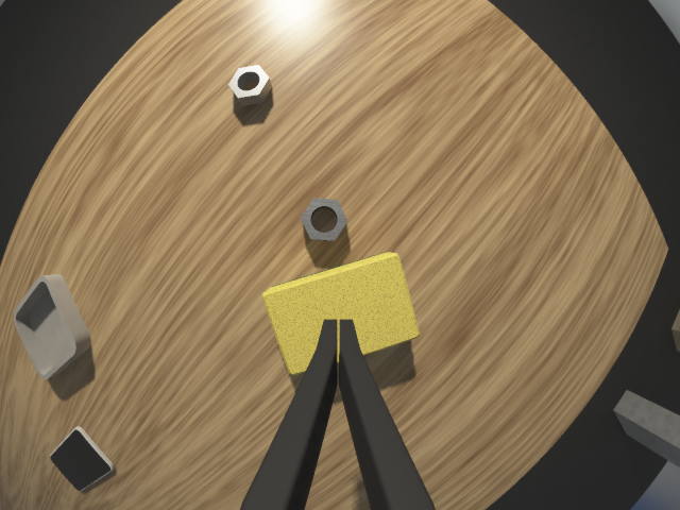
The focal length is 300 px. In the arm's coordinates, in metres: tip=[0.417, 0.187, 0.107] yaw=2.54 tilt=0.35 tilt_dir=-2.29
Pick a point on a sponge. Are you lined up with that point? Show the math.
Sponge: pixel (339, 298)
Going straight down, the gripper lands at: (333, 303)
Offset right in the picture ≈ 0.004 m
Offset up in the picture ≈ 0.004 m
Picture right, in the arm's axes = (cos(yaw), sin(yaw)) = (cos(2.54), sin(2.54)) = (-0.824, 0.566)
Picture up, in the arm's axes = (-sin(yaw), cos(yaw)) = (-0.566, -0.824)
Move = offset right * picture right + offset up * picture up = 0.004 * (-0.824, 0.566) + 0.004 * (-0.566, -0.824) = (-0.006, -0.001) m
Target = tip + move = (0.417, 0.187) + (-0.006, -0.001) = (0.411, 0.186) m
Distance to move = sqrt((-0.006)^2 + (-0.001)^2) = 0.006 m
Lined up (within 0.02 m)? 0.006 < 0.02, so yes
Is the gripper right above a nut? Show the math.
Nut: pixel (323, 204)
Going straight down, the gripper lands at: (333, 303)
Offset right in the picture ≈ -0.007 m
Offset up in the picture ≈ 0.074 m
Picture right, in the arm's axes = (cos(yaw), sin(yaw)) = (cos(2.54), sin(2.54)) = (-0.824, 0.566)
Picture up, in the arm's axes = (-sin(yaw), cos(yaw)) = (-0.566, -0.824)
Move = offset right * picture right + offset up * picture up = -0.007 * (-0.824, 0.566) + 0.074 * (-0.566, -0.824) = (-0.036, -0.065) m
Target = tip + move = (0.417, 0.187) + (-0.036, -0.065) = (0.381, 0.122) m
Distance to move = sqrt((-0.036)^2 + (-0.065)^2) = 0.074 m
Lined up (within 0.02 m)? 0.074 >= 0.02, so no
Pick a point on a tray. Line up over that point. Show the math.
Tray: pixel (49, 327)
Going straight down, the gripper lands at: (333, 303)
Offset right in the picture ≈ -0.338 m
Offset up in the picture ≈ -0.052 m
Picture right, in the arm's axes = (cos(yaw), sin(yaw)) = (cos(2.54), sin(2.54)) = (-0.824, 0.566)
Picture up, in the arm's axes = (-sin(yaw), cos(yaw)) = (-0.566, -0.824)
Move = offset right * picture right + offset up * picture up = -0.338 * (-0.824, 0.566) + (-0.052) * (-0.566, -0.824) = (0.308, -0.148) m
Target = tip + move = (0.417, 0.187) + (0.308, -0.148) = (0.725, 0.039) m
Distance to move = sqrt(0.308^2 + (-0.148)^2) = 0.342 m
Lined up before the move (within 0.02 m)? 0.342 >= 0.02, so no
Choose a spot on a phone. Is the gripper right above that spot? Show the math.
Phone: pixel (81, 459)
Going straight down, the gripper lands at: (333, 303)
Offset right in the picture ≈ -0.344 m
Offset up in the picture ≈ -0.243 m
Picture right, in the arm's axes = (cos(yaw), sin(yaw)) = (cos(2.54), sin(2.54)) = (-0.824, 0.566)
Picture up, in the arm's axes = (-sin(yaw), cos(yaw)) = (-0.566, -0.824)
Move = offset right * picture right + offset up * picture up = -0.344 * (-0.824, 0.566) + (-0.243) * (-0.566, -0.824) = (0.421, 0.006) m
Target = tip + move = (0.417, 0.187) + (0.421, 0.006) = (0.838, 0.193) m
Distance to move = sqrt(0.421^2 + 0.006^2) = 0.421 m
Lined up (within 0.02 m)? 0.421 >= 0.02, so no
